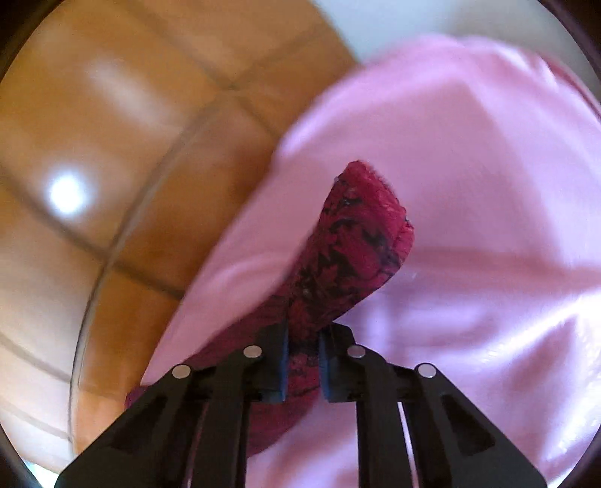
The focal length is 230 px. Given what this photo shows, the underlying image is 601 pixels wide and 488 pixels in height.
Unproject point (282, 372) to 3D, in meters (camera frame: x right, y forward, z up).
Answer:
(-0.007, 0.073, -0.042)

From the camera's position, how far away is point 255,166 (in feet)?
1.538

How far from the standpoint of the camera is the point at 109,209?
305 millimetres

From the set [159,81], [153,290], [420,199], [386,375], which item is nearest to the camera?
[386,375]

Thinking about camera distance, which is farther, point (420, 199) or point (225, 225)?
point (225, 225)

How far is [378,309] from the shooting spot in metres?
0.160

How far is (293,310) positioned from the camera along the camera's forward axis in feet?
0.324

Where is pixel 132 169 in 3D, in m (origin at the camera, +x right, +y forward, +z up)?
(-0.302, 0.316, 0.148)

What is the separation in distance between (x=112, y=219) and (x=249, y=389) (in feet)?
1.378

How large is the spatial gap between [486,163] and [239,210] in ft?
1.437

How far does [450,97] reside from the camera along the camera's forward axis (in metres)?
0.196

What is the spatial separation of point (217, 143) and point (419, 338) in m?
0.456

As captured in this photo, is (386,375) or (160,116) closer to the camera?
(386,375)

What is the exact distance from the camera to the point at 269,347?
0.084 metres

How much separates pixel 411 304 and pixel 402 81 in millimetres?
337

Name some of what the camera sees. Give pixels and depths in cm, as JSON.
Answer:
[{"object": "bedspread", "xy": [470, 188], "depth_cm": 15.0}]

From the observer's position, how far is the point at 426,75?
0.234 meters

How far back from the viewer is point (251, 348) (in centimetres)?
8.1
